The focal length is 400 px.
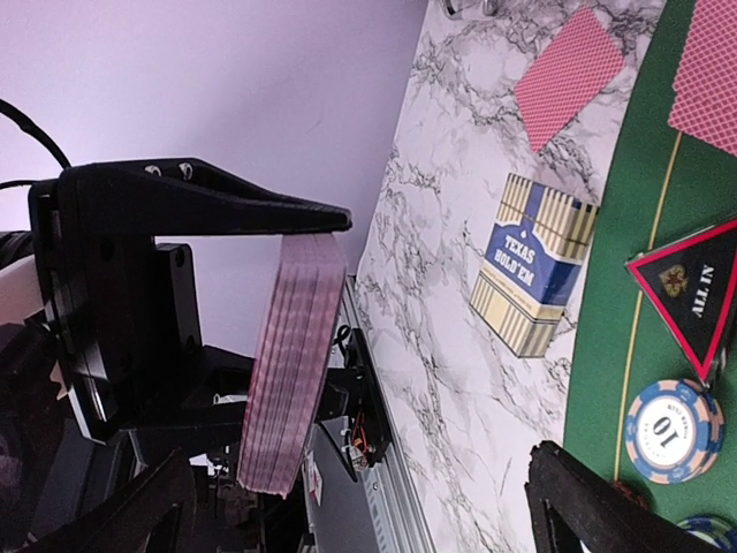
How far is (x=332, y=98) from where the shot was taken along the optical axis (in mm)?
511

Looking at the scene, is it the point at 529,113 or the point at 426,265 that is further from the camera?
the point at 426,265

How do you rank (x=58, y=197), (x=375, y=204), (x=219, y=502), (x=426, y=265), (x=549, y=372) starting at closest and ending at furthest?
1. (x=58, y=197)
2. (x=549, y=372)
3. (x=426, y=265)
4. (x=375, y=204)
5. (x=219, y=502)

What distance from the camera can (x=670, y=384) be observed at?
11.1cm

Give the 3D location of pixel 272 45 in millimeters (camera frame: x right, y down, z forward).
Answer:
(-115, -301, 458)

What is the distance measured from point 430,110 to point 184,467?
40.7 centimetres

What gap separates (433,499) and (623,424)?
0.668 ft

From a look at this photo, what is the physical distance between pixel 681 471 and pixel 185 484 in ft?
0.531

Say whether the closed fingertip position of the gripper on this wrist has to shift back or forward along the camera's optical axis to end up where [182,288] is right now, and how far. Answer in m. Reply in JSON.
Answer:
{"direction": "forward", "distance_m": 0.064}

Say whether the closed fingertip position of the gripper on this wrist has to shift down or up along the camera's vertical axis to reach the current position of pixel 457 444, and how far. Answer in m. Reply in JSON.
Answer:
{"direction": "down", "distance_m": 0.078}

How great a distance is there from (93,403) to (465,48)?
390 mm

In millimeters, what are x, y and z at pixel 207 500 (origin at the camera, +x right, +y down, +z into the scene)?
(-1294, 1942, 2847)

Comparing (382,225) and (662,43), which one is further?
(382,225)

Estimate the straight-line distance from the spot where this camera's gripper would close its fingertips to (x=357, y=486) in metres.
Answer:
0.460

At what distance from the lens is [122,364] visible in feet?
0.387

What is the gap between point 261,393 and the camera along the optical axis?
3.18 inches

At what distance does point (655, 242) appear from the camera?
13.9cm

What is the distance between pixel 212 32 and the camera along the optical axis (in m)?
0.433

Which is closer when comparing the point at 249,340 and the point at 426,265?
the point at 426,265

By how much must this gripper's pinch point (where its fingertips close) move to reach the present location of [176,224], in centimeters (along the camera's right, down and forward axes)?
(-5.2, -6.5, 0.8)

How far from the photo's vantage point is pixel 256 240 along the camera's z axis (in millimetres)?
609

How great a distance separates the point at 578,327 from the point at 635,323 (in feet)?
0.121

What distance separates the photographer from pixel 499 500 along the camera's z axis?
0.710 ft

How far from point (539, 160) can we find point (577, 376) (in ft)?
0.432

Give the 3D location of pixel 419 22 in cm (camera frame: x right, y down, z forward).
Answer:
(8.4, -34.5, 46.9)

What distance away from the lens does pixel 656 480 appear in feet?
0.347

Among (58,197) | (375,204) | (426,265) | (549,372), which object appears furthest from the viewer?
(375,204)
